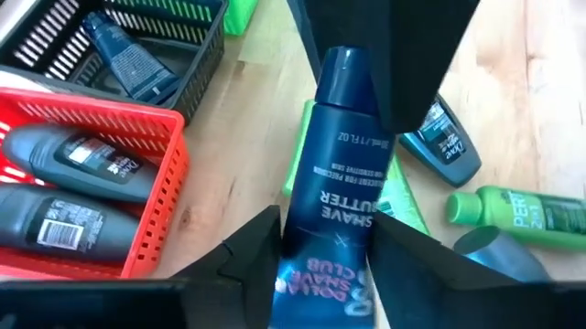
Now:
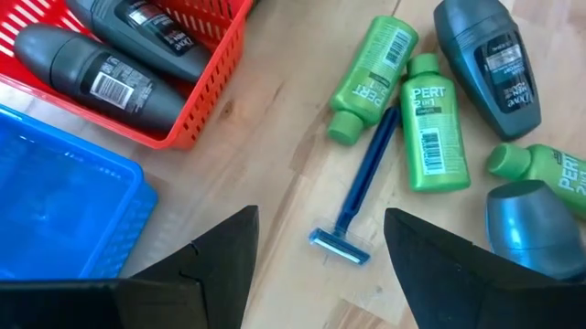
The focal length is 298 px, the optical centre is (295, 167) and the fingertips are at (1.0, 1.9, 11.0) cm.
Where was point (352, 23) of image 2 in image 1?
[288, 107]
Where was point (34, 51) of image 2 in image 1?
out of view
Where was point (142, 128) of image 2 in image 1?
[99, 262]
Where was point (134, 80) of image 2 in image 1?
[83, 218]
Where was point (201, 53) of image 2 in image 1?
[147, 172]
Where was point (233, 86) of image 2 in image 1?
[186, 194]
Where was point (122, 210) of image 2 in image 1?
out of view
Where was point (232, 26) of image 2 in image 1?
[170, 143]
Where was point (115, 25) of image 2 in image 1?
[56, 168]
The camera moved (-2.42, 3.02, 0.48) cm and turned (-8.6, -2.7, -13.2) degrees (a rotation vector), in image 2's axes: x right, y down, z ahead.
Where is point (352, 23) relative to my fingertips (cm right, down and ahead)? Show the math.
In image 1: (288, 107)
Lens distortion: small
With the camera's turn undone = (288, 107) rotated by (8.6, 2.7, 13.2) degrees = (322, 61)
Shift in y = 61 − 23 = 38 px
Pixels from centre = 61 − 167 = -106 px
Depth = (focal length × move down − pixels from centre × move ahead) ÷ shift = (298 × 3.02 − (-106) × 0.48) ÷ 38 = (899.96 − (-50.88)) ÷ 38 = 950.84 ÷ 38 = 25.0 cm
Right of the camera = (x − centre x) × depth ÷ focal length = (352 − 295) × 25.0 ÷ 298 = 4.8 cm
Down from the camera = (y − centre y) × depth ÷ focal length = (23 − 167) × 25.0 ÷ 298 = -12.1 cm
Offset = (right, down, depth) − fingertips = (4.8, -12.1, 25.0) − (1.0, 1.9, 11.0) = (3.8, -14.0, 14.0) cm
Is that point where the fingertips would close? no
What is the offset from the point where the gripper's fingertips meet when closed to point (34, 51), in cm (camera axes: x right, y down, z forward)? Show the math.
In image 1: out of view, so can't triangulate
Depth by eye ≈ 18.7 cm
Right of the camera ≈ -16.6 cm
Down from the camera ≈ -7.4 cm
Offset = (right, down, depth) − fingertips = (-16.6, -7.4, 18.7) − (1.0, 1.9, 11.0) = (-17.6, -9.3, 7.7) cm
Is that point where the fingertips would close? no
